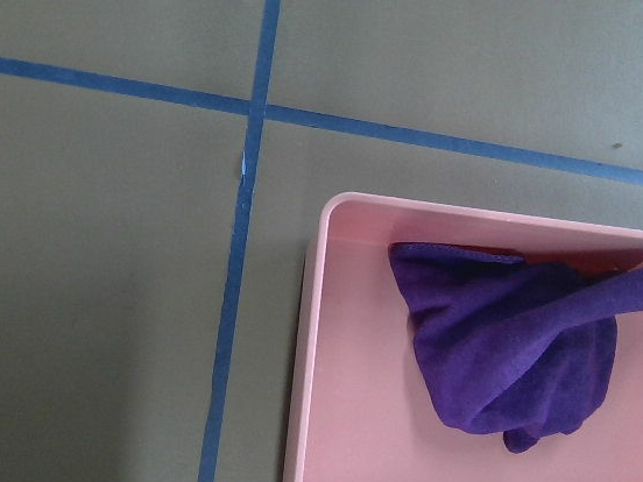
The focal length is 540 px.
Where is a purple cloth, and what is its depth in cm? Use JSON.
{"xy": [515, 349], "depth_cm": 32.0}
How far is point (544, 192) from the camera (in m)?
0.374
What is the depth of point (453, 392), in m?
0.338
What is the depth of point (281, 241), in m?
0.347
